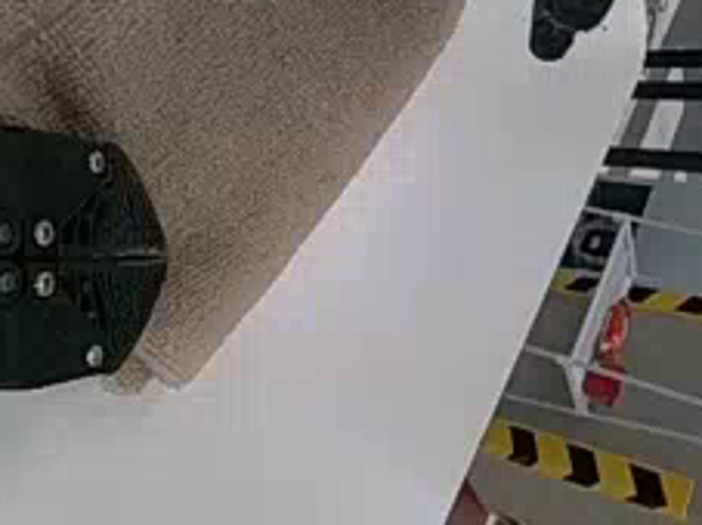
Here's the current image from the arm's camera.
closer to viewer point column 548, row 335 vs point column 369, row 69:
point column 369, row 69
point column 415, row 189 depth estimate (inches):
14.0
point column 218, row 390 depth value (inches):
10.3
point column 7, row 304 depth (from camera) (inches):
5.7
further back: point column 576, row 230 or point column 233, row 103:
point column 576, row 230
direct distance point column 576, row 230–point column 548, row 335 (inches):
19.8
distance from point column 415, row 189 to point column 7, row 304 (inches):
9.5
